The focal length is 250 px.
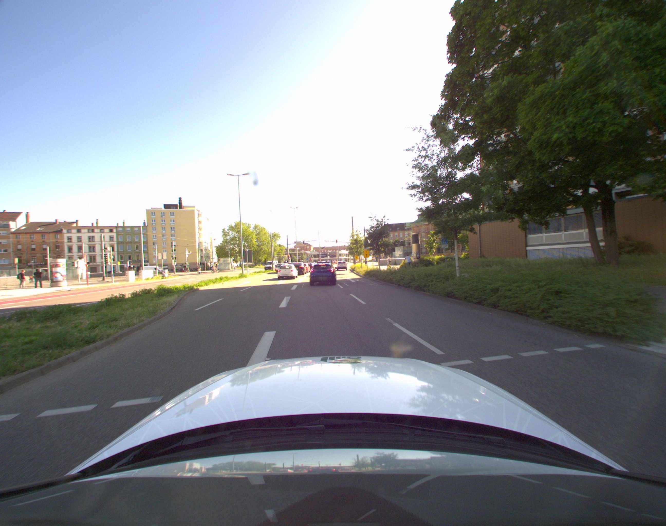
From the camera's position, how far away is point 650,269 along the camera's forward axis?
9544mm

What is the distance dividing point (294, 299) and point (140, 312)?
16.8 feet

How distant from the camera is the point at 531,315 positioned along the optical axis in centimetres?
591

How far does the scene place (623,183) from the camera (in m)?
8.16

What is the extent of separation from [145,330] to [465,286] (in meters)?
9.10

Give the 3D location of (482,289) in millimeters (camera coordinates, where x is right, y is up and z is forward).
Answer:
(4446, -847, 7666)

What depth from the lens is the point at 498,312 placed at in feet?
22.2

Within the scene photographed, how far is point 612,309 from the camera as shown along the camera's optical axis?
4.64m

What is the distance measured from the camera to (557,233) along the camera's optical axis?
75.0ft

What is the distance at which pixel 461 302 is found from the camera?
8.38m

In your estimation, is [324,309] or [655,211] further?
[655,211]

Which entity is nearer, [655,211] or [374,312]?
[374,312]

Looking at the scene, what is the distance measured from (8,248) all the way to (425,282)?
126706 mm

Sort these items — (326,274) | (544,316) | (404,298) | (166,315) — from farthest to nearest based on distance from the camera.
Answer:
1. (326,274)
2. (404,298)
3. (166,315)
4. (544,316)

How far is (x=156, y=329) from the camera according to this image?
6055 millimetres

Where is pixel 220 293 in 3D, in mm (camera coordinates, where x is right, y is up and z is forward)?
(-6349, -1702, 13528)

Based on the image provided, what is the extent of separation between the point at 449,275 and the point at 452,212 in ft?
8.60

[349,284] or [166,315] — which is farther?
[349,284]

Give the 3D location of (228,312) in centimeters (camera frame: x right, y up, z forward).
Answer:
(-347, -161, 795)

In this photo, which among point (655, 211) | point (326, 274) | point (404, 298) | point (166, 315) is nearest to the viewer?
point (166, 315)

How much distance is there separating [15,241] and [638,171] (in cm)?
13185

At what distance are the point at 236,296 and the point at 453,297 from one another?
32.1 ft

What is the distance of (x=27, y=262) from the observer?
258 ft
